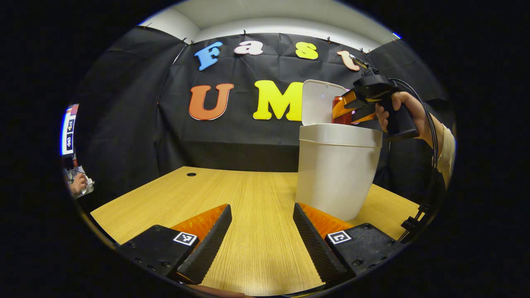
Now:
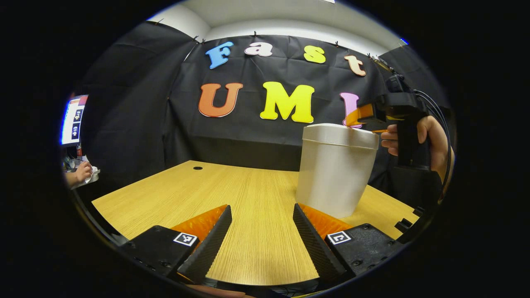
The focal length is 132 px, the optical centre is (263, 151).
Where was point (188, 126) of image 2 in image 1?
[179, 130]
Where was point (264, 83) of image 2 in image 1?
[256, 82]
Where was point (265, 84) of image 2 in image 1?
[256, 83]
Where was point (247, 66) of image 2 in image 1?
[238, 66]
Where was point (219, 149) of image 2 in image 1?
[212, 153]
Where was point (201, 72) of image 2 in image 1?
[191, 74]
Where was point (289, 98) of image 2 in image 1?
[282, 96]
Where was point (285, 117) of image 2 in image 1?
[279, 117]
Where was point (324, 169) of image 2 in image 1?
[326, 172]
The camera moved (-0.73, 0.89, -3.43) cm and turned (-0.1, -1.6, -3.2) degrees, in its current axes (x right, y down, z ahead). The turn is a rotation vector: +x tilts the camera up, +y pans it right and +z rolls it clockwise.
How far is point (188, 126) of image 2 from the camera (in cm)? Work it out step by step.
Match in image 1: (179, 130)
Lens distortion: too large to triangulate
Estimated depth ≈ 74.4 cm
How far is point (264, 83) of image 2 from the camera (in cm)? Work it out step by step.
Match in image 1: (256, 82)
Lens distortion: too large to triangulate
Estimated depth ≈ 74.8 cm
